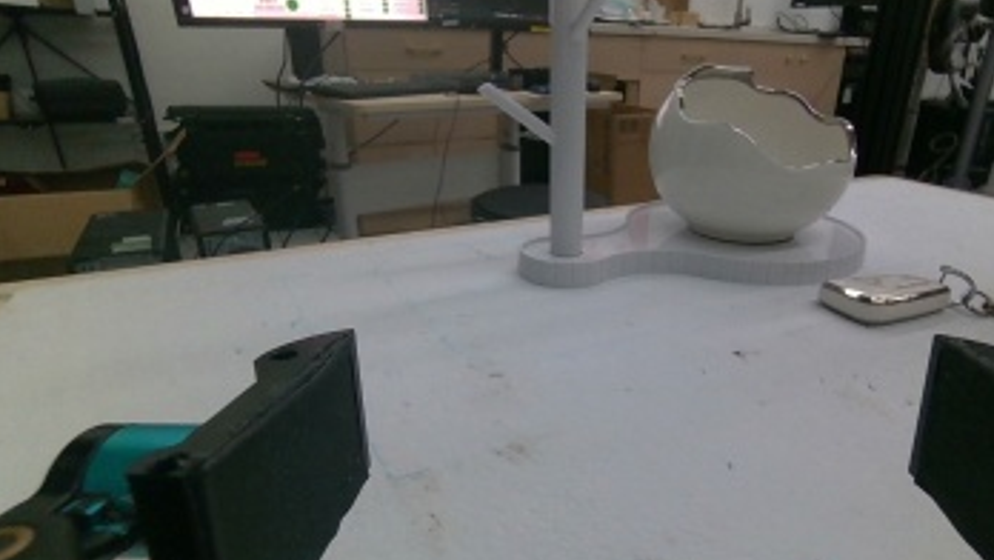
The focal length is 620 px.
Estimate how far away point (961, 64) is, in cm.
321.4
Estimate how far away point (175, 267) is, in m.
0.38
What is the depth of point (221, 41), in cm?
259.0
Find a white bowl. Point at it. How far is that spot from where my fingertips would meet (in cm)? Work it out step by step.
Where the fingertips would meet: pixel (630, 369), depth ~ 11.4 cm
White bowl: pixel (752, 155), depth ~ 36.5 cm
Ahead = object depth - fingertip depth = 36.5 - 11.4 = 25.1 cm
Right of the fingertips ~ 9.4 cm
Down from the fingertips ~ -10.9 cm
Distance = sqrt(ahead**2 + right**2 + down**2) = sqrt(25.1**2 + 9.4**2 + (-10.9)**2) = 28.9 cm
